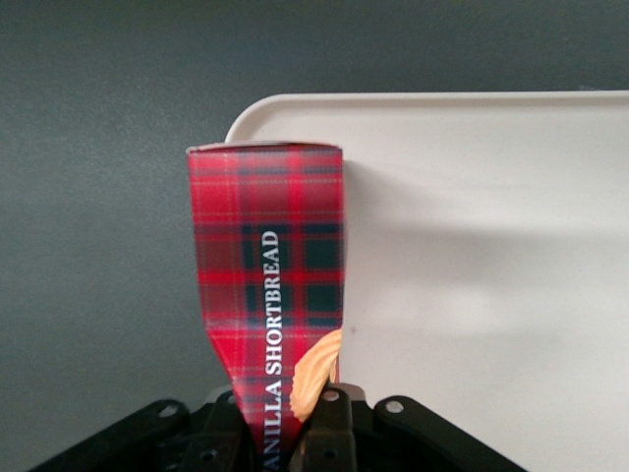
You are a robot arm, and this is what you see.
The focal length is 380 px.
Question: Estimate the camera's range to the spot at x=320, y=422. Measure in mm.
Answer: approx. 101 mm

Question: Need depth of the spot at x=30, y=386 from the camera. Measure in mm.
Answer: approx. 221 mm

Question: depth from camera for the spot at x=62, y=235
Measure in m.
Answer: approx. 0.210 m

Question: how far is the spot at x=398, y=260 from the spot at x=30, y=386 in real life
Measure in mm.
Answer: approx. 226 mm

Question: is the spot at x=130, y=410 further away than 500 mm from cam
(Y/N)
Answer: N

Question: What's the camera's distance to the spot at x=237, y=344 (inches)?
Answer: approx. 4.1 in

